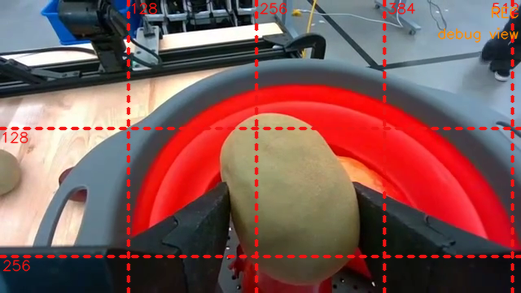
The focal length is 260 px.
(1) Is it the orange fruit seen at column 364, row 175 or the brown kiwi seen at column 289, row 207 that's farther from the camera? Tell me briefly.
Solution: The orange fruit, by depth.
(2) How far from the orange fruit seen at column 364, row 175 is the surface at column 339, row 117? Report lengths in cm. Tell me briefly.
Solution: Approximately 4.8 cm.
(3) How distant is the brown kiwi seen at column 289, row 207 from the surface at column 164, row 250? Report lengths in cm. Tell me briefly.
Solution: They're about 4.0 cm apart.
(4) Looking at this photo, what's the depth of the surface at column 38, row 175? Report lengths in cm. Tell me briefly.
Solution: Roughly 38.3 cm from the viewpoint.
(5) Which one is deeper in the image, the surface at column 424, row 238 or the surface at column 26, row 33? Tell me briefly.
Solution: The surface at column 26, row 33 lies farther out.
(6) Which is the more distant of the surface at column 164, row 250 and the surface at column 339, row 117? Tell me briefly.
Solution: The surface at column 339, row 117 is more distant.
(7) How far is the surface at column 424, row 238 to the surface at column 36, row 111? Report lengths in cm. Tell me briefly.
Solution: approx 61.8 cm
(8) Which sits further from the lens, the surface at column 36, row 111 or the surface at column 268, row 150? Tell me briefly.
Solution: The more distant is the surface at column 36, row 111.
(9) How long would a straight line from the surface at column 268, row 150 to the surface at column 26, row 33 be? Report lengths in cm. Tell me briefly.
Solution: Approximately 300.2 cm.
